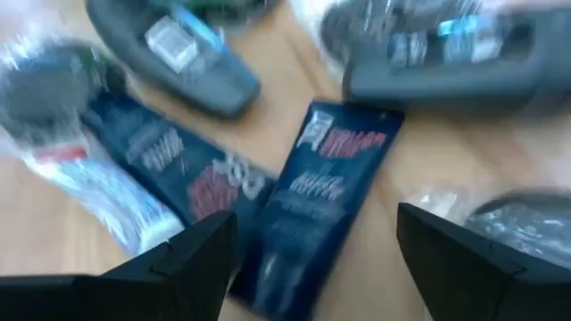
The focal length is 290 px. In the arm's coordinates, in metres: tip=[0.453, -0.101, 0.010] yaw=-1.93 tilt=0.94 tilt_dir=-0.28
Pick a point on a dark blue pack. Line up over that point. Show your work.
Dark blue pack: at (312, 196)
Where the gripper would land: (314, 214)
Gap right in the picture: about -0.001 m
Gap up in the picture: about 0.007 m
Picture right, in the arm's axes = (cos(yaw), sin(yaw)) = (cos(-1.93), sin(-1.93)) = (-0.352, -0.936)
Picture up, in the arm's axes = (-sin(yaw), cos(yaw)) = (0.936, -0.352)
Move = gap right * picture right + gap up * picture up = -0.001 * (-0.352, -0.936) + 0.007 * (0.936, -0.352) = (0.007, -0.002) m
Goal = tip + move = (0.453, -0.101) + (0.007, -0.002) = (0.460, -0.103) m
Length of the move = sqrt(0.007^2 + (-0.002)^2) = 0.007 m
Lined up before the move (within 0.02 m)? 0.007 < 0.02, so yes
